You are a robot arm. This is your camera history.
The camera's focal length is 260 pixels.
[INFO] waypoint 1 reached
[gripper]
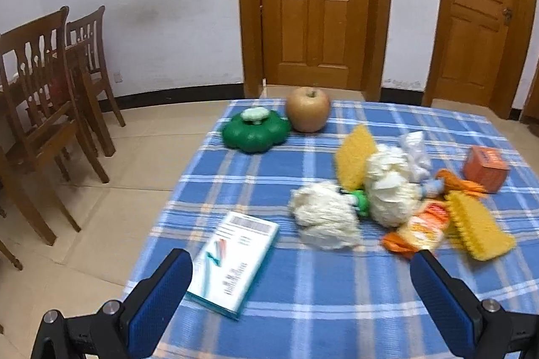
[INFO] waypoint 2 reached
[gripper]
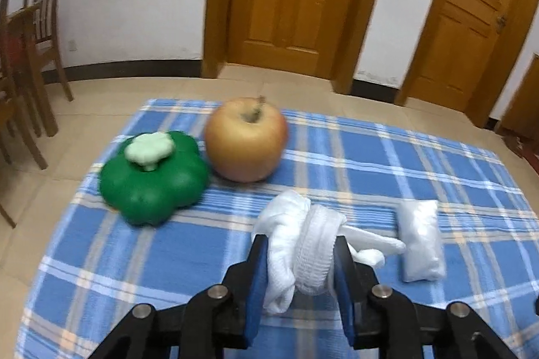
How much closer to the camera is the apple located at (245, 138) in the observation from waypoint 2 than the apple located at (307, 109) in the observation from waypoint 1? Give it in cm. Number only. 16.8
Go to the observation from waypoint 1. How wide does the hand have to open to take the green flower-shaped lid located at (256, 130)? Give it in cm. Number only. 9.1
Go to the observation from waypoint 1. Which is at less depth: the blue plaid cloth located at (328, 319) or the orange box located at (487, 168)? blue plaid cloth
